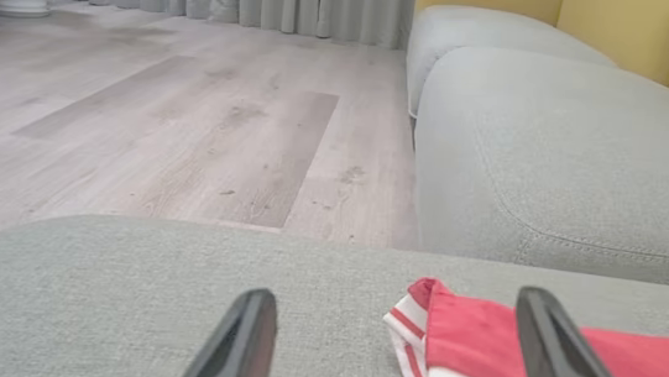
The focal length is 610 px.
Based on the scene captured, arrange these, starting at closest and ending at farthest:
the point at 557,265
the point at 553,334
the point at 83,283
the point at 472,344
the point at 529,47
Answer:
1. the point at 553,334
2. the point at 472,344
3. the point at 83,283
4. the point at 557,265
5. the point at 529,47

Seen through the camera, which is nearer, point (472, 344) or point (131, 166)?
point (472, 344)

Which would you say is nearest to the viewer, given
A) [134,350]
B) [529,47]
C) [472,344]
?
[472,344]

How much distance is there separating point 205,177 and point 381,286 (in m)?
1.153

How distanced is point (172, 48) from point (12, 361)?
8.745 feet

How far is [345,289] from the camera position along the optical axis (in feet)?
1.063

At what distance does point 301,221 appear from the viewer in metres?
1.271

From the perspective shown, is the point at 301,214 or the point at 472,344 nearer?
the point at 472,344

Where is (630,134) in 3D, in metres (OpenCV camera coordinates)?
(0.386, -0.073, 0.770)

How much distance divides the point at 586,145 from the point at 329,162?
981 mm

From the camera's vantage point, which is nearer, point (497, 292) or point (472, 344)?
point (472, 344)

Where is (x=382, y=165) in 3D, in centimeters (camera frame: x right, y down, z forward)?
(13.3, -6.2, 167.1)

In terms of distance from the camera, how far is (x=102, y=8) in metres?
3.528

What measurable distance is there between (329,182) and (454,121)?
58.1 centimetres

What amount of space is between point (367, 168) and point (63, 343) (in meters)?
1.377

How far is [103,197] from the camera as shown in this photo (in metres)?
1.283

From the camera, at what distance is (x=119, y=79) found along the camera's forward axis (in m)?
2.169

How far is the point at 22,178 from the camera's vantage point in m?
1.320

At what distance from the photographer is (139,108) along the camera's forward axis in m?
1.874

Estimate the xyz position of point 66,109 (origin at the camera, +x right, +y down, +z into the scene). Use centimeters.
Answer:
(-74.0, -21.4, 178.5)

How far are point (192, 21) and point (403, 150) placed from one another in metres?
2.085

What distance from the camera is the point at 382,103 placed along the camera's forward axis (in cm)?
233.1

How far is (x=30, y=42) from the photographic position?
2.522 m
